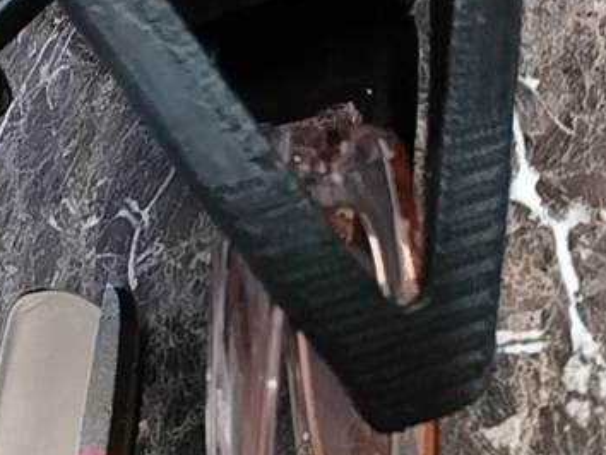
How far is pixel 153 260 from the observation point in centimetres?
32.5

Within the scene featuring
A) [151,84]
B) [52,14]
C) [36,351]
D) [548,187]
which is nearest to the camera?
[151,84]

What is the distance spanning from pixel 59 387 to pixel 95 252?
9.7 cm

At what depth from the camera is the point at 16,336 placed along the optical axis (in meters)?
0.285

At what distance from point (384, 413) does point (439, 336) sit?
0.44 inches

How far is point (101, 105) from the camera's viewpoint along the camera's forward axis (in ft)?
1.406

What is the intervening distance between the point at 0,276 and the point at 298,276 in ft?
1.310

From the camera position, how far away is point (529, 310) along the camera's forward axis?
8.56 inches

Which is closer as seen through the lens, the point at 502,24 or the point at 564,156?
the point at 502,24

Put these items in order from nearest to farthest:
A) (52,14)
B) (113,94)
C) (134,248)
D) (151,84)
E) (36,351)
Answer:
1. (151,84)
2. (36,351)
3. (134,248)
4. (113,94)
5. (52,14)

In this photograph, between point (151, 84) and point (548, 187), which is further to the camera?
point (548, 187)

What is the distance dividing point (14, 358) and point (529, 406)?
0.818 ft

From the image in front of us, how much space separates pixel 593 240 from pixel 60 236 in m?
0.325

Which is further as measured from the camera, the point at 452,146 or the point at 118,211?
the point at 118,211

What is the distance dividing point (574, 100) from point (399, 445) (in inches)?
8.65

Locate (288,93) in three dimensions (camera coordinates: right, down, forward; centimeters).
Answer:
(-0.3, -2.8, 12.0)

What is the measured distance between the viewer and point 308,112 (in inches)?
4.79

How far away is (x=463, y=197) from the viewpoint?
0.221 ft

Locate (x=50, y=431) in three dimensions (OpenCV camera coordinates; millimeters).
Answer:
(-131, 107, 275)

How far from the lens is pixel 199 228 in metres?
0.319

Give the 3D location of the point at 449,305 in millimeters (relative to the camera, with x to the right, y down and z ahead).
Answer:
(17, 9, 67)

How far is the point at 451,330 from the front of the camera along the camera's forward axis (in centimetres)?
6.7

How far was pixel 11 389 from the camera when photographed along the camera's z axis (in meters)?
0.273
